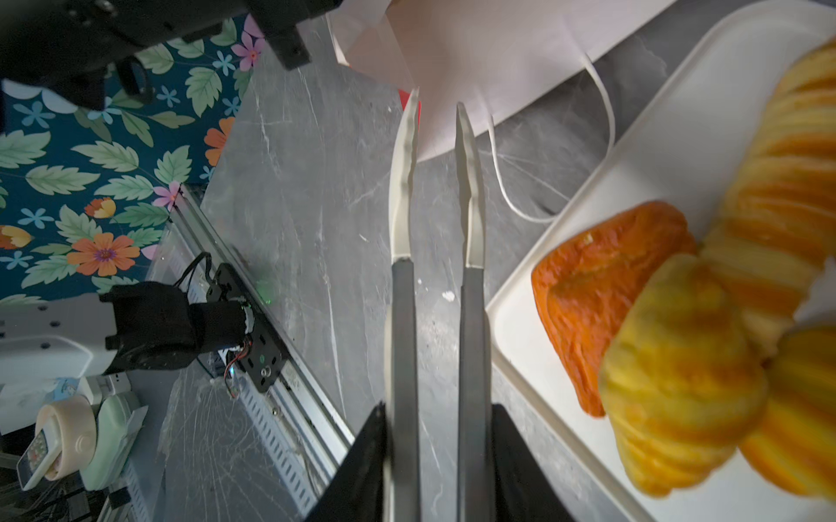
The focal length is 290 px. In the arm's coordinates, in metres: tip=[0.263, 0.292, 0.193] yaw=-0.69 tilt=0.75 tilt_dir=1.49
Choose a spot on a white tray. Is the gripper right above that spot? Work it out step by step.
White tray: pixel (525, 353)
Spot straight below the gripper: (434, 419)
Gap right in the image ≈ -0.007 m (measured in the arm's xy plane; from this camera angle, the point appears right of the landing spot)
Gap up in the image ≈ -0.011 m (measured in the arm's xy plane; from this camera angle, the point appears above the landing spot)
Image right, in the arm's axes = (cos(yaw), sin(yaw)) = (cos(-0.69), sin(-0.69)) = (0.771, -0.637)
Image up, in the arm's axes = (-sin(yaw), cos(yaw)) = (0.637, 0.771)
Move = gap right * image right + gap up * image up = -0.007 * (0.771, -0.637) + (-0.011) * (0.637, 0.771) = (-0.012, -0.004) m
Goal = tip + move = (0.263, 0.292) + (-0.012, -0.004) = (0.251, 0.288) m
Distance to move = sqrt((-0.012)^2 + (-0.004)^2) = 0.013 m
Lined up (within 0.02 m)? 0.013 < 0.02, so yes
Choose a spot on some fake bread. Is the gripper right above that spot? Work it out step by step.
Fake bread: pixel (678, 361)
Spot straight below the gripper: (434, 419)
Gap right in the image ≈ 0.083 m
Gap up in the image ≈ 0.006 m
Image right, in the arm's axes = (cos(yaw), sin(yaw)) = (cos(-0.69), sin(-0.69)) = (0.771, -0.637)
Image up, in the arm's axes = (-sin(yaw), cos(yaw)) = (0.637, 0.771)
Move = gap right * image right + gap up * image up = 0.083 * (0.771, -0.637) + 0.006 * (0.637, 0.771) = (0.068, -0.048) m
Goal = tip + move = (0.263, 0.292) + (0.068, -0.048) = (0.331, 0.244) m
Distance to move = sqrt(0.068^2 + (-0.048)^2) = 0.083 m
Lined up (within 0.02 m)? 0.083 >= 0.02, so no
